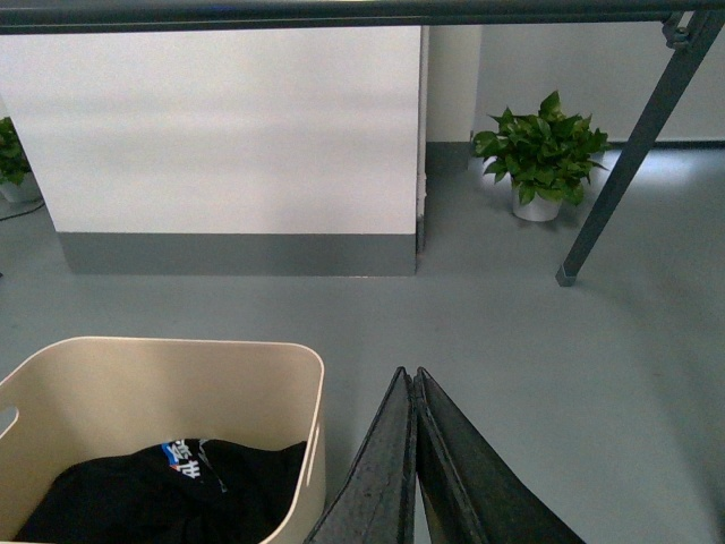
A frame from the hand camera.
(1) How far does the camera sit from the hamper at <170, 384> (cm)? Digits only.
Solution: 59.5
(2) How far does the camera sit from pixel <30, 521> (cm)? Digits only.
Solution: 52.0
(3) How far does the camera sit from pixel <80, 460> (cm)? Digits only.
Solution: 61.3
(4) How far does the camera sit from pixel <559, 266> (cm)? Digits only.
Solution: 116.7
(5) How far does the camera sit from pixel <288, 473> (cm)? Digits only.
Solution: 59.0
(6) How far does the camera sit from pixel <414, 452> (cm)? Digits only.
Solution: 8.0
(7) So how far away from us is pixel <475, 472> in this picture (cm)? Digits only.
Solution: 6.9
